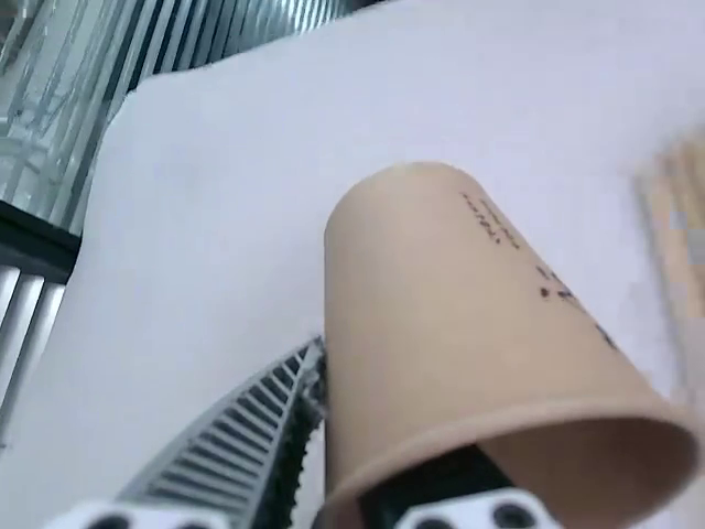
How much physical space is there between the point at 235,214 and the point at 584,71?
26.8cm

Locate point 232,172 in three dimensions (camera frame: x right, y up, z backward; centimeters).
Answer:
(-10.3, 7.9, -42.4)

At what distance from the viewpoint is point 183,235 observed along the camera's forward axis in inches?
16.89

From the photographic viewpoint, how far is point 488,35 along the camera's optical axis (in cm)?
34.5

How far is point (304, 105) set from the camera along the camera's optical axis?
40.4 centimetres

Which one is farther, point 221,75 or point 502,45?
point 221,75

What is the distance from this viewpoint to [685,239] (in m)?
0.246

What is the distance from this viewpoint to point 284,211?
37.4 cm

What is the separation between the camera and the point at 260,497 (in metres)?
0.083

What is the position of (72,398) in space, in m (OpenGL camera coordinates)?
(-0.234, -0.110, -0.416)

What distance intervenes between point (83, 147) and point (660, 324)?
62.0 centimetres

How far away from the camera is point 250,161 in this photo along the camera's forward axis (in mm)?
416

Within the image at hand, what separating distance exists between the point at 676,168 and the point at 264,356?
0.265 meters

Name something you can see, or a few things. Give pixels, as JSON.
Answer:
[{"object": "brown paper cup", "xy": [441, 310]}]

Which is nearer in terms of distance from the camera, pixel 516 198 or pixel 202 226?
pixel 516 198

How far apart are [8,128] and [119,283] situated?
30.7cm

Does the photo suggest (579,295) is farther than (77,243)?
No

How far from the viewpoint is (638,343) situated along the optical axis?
24.3 centimetres
